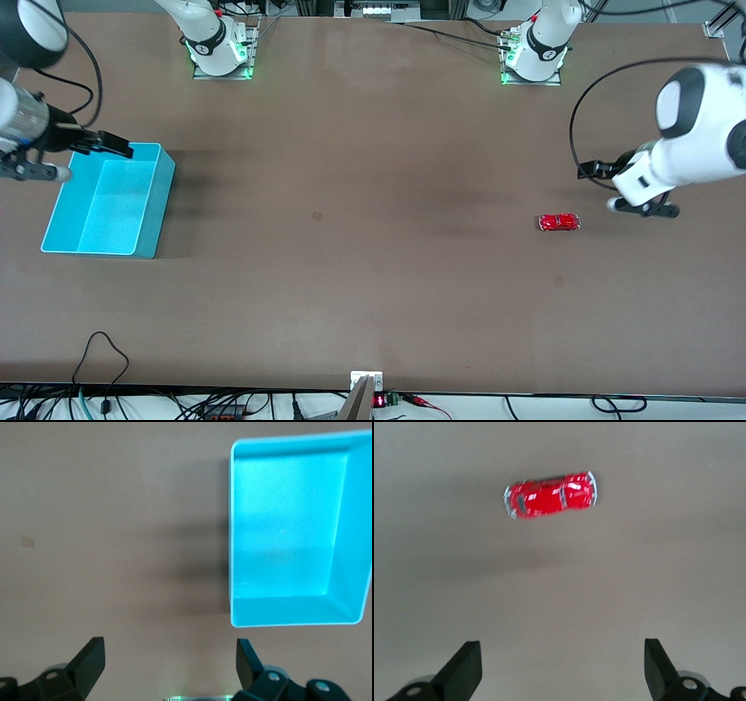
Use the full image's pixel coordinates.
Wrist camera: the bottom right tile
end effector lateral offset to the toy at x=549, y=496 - Left: 2.9 centimeters
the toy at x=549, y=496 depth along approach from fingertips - 18.8 centimeters
